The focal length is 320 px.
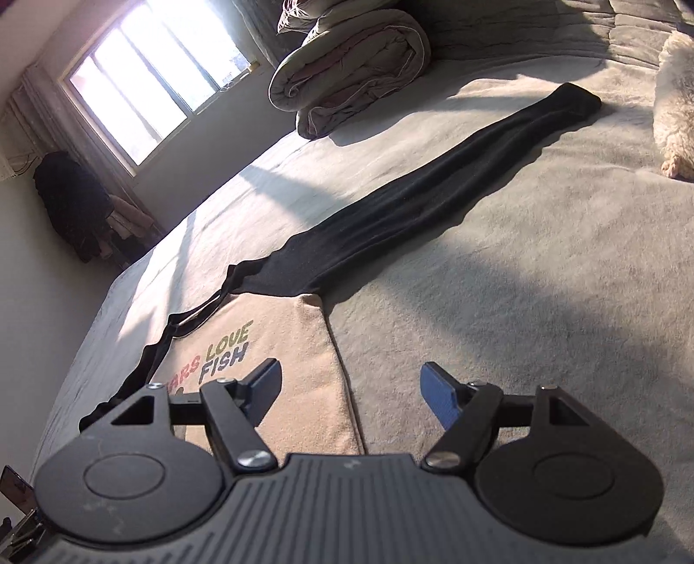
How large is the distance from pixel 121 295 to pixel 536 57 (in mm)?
1663

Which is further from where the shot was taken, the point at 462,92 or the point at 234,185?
the point at 234,185

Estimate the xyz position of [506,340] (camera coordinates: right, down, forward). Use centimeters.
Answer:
(9.3, 3.1, 17.4)

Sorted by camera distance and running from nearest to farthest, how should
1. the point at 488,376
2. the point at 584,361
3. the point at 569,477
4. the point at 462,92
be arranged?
1. the point at 569,477
2. the point at 584,361
3. the point at 488,376
4. the point at 462,92

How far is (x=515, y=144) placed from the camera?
11.06 inches

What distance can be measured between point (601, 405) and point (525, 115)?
0.348 m

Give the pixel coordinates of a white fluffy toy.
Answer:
(677, 100)

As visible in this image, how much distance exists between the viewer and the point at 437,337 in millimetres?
206

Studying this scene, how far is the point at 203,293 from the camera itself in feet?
1.716

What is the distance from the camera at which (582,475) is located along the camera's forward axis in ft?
0.140

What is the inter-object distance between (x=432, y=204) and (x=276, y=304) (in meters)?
0.196

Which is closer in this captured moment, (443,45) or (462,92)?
(462,92)

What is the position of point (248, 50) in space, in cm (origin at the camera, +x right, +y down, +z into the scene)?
(-72.0, -172.0, 179.9)

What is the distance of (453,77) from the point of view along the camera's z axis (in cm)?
58.2

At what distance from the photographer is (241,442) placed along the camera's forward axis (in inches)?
2.49

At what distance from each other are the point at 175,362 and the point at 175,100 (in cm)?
246.0

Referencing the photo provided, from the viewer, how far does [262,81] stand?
1.945 m

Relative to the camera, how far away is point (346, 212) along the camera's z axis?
39.6 cm
